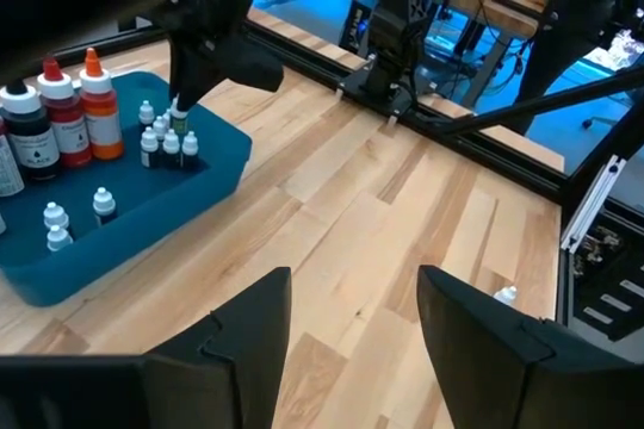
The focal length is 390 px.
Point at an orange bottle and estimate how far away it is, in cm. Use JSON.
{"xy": [98, 93], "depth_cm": 38.7}
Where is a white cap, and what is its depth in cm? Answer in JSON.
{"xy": [55, 236], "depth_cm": 31.0}
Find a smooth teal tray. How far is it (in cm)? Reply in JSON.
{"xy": [161, 197], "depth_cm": 34.1}
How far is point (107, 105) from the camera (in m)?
0.398
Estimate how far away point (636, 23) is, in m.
1.449
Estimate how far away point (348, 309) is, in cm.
38.5
